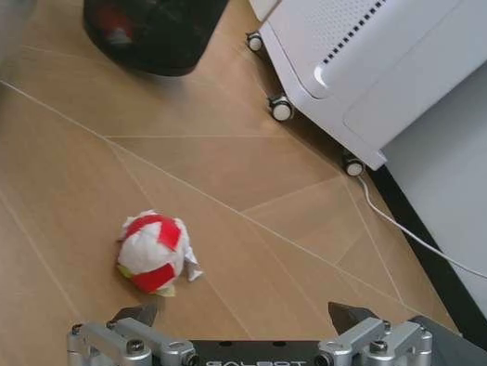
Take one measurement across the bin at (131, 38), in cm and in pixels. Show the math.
Real span ~ 17.8 cm
Edges: (89, 38), (210, 38)
Apparent span = 210 - 89 = 121 px
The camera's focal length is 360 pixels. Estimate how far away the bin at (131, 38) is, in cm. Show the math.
Depth = focal length * real span / apparent span = 360 * 17.8 / 121 = 53.0 cm
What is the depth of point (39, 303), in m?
0.246
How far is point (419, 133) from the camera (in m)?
1.119
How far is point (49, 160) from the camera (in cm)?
33.3
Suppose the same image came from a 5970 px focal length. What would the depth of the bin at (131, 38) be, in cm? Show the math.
Depth = focal length * real span / apparent span = 5970 * 17.8 / 121 = 878.2 cm
